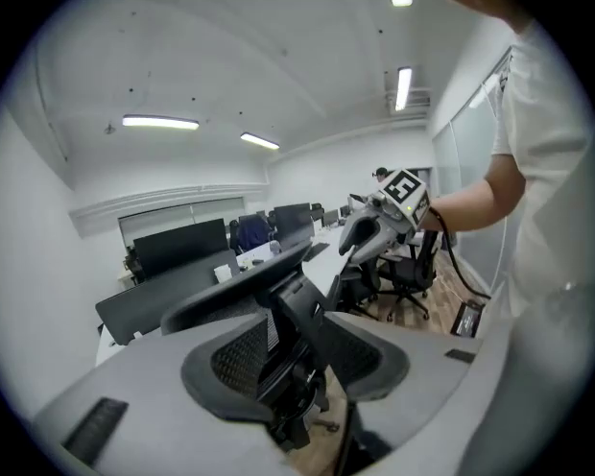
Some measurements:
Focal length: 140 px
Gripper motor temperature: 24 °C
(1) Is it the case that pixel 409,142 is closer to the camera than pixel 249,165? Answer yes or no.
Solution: yes
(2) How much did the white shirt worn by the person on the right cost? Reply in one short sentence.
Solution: I can't tell what the shirt cost from a photo.
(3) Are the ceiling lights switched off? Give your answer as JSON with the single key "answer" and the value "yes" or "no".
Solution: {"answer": "no"}
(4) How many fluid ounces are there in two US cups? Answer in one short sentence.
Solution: Two US cups hold 16 US fluid ounces.
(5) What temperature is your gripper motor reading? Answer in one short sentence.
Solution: My gripper motor is reading 24 °C.
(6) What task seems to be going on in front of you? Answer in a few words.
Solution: Using a hand-held gripper in an office
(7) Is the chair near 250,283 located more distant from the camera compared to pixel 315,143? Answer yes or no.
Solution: no
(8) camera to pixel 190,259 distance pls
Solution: 0.86 m
